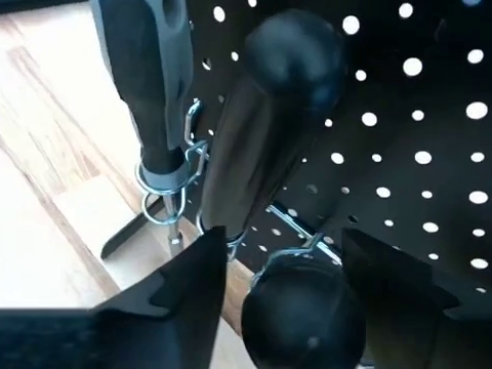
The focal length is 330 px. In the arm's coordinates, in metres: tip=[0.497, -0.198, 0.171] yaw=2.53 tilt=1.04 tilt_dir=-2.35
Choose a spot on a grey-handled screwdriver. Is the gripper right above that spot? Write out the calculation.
Grey-handled screwdriver: at (142, 26)
Where the gripper would land: (203, 350)
Error right in the picture ≈ -0.056 m
Error up in the picture ≈ 0.045 m
Picture right, in the arm's axes = (cos(yaw), sin(yaw)) = (cos(2.53), sin(2.53)) = (-0.819, 0.574)
Picture up, in the arm's axes = (-sin(yaw), cos(yaw)) = (-0.574, -0.819)
Move = error right × picture right + error up × picture up = -0.056 × (-0.819, 0.574) + 0.045 × (-0.574, -0.819) = (0.020, -0.069) m
Goal = tip + move = (0.497, -0.198) + (0.020, -0.069) = (0.517, -0.267) m
Distance to move = √(0.020² + (-0.069)²) = 0.072 m
Lined up (within 0.02 m)? 0.072 ≥ 0.02, so no
